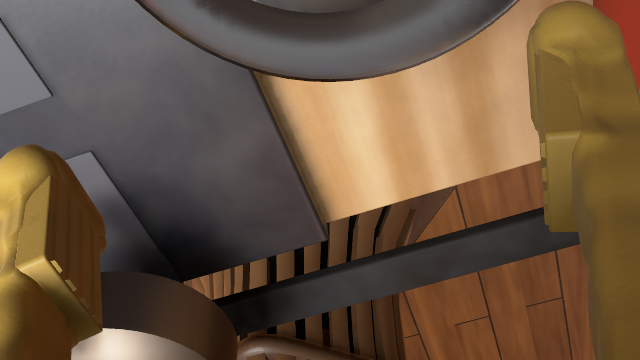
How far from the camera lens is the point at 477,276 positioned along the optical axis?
1.418 m

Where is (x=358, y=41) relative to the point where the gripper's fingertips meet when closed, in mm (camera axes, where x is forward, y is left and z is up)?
(88, -19, 40)

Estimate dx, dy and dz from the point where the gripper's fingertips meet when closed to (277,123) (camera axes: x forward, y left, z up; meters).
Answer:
(0.145, 0.015, 0.015)

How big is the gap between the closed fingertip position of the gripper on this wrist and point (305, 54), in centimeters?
8.7

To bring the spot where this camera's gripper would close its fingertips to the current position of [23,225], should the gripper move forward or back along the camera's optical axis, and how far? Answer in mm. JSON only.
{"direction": "back", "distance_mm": 22}

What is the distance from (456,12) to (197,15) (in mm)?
91

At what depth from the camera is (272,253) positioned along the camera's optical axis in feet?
1.064

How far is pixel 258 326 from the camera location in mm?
367

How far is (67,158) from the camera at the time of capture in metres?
0.281

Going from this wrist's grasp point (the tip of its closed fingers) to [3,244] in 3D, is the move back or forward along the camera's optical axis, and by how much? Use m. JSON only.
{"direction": "back", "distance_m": 0.024}

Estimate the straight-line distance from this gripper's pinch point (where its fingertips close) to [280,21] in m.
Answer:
0.106

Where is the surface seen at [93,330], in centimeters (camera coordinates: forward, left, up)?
(11.5, 4.3, -2.9)

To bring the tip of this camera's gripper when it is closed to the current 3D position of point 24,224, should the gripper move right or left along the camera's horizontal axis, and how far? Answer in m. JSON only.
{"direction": "left", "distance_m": 0.051}

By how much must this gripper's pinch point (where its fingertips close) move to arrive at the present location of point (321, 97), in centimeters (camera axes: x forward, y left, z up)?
(15.0, -0.6, 2.8)

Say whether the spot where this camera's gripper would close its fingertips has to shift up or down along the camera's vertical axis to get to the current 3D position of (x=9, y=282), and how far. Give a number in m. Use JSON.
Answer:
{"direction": "down", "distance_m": 0.029}

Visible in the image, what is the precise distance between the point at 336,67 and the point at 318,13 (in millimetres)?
37

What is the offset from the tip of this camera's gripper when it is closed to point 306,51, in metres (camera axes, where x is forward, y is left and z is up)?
(0.082, 0.000, 0.035)

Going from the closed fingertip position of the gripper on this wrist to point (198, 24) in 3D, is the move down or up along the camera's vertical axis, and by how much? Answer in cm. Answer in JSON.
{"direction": "up", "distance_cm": 4.1}

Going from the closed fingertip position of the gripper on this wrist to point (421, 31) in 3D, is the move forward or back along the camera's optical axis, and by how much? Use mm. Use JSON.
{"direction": "forward", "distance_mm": 83}

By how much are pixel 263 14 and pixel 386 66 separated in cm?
5.3
